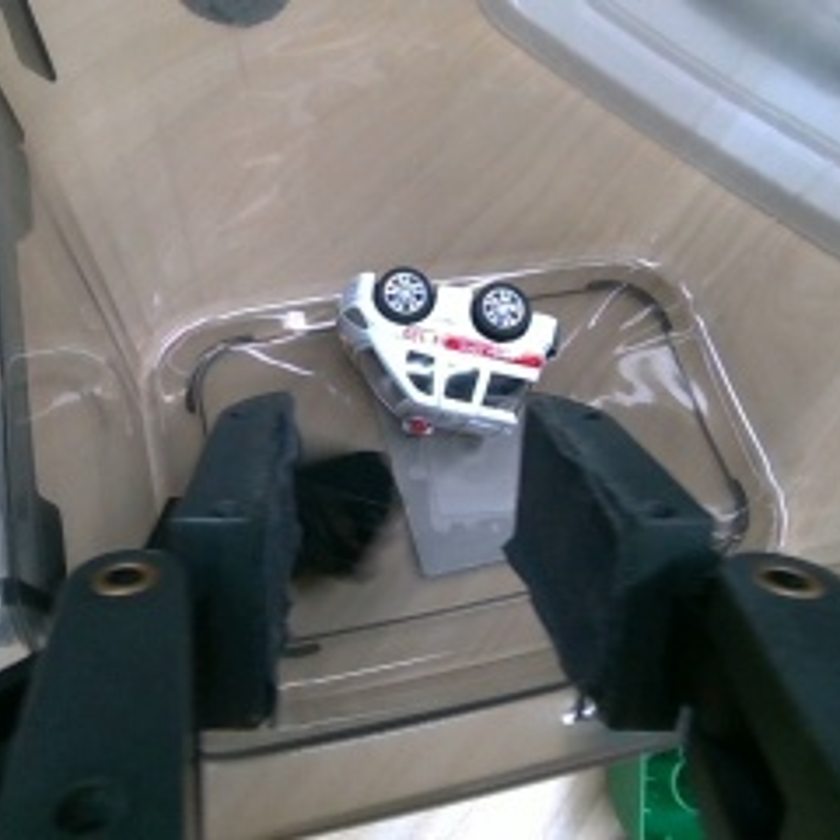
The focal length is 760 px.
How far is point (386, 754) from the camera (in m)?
0.09
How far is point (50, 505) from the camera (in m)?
0.12
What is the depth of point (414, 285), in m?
0.21
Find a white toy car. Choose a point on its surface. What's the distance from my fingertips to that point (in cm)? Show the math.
Where the fingertips would meet: at (406, 470), depth ≈ 11.4 cm
White toy car: at (453, 344), depth ≈ 21.5 cm
Forward = object depth - fingertip depth = 21.5 - 11.4 = 10.1 cm
Right of the fingertips ≈ 2.2 cm
Down from the fingertips ≈ -2.9 cm
Total distance = √(forward² + right² + down²) = √(10.1² + 2.2² + (-2.9)²) = 10.7 cm
